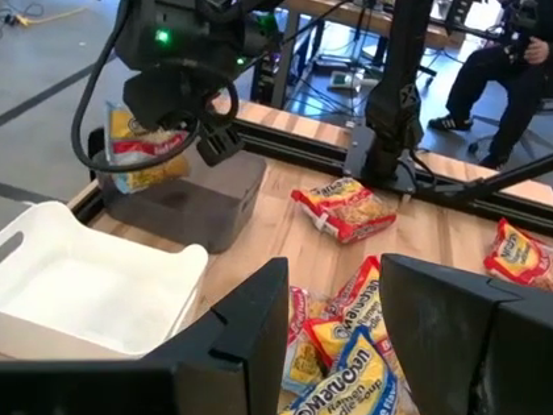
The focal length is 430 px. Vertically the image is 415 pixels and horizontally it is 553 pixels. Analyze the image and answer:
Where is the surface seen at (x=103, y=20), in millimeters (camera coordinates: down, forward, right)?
(-1560, 3571, -1439)

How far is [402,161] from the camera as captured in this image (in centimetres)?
75.1

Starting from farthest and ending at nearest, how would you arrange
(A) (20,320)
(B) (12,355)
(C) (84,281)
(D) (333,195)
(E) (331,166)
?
(E) (331,166), (D) (333,195), (C) (84,281), (B) (12,355), (A) (20,320)

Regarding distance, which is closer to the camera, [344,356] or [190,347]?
[190,347]

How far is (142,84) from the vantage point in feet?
1.365

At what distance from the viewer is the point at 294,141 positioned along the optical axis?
31.23 inches

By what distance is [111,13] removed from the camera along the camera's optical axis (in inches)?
148.18

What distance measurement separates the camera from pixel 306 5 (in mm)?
1877

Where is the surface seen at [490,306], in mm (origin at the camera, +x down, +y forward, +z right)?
(14, 61, 31)

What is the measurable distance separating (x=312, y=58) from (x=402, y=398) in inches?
124.56

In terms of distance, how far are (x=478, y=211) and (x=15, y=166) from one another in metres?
1.878

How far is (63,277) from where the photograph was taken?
0.478m

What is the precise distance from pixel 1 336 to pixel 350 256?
0.412 meters

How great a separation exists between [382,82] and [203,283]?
394 mm

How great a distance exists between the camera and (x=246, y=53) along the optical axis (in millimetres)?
417

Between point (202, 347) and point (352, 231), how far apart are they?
551mm

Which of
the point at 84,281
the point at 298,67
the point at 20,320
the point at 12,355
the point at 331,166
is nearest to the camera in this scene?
the point at 20,320

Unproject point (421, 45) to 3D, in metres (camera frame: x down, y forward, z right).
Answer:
(-0.228, 0.588, 0.205)

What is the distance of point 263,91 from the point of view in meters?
2.764

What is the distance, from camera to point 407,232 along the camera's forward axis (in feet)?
2.182

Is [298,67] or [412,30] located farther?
[298,67]

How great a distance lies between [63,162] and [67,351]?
5.938 ft

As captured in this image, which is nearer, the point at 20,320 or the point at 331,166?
the point at 20,320
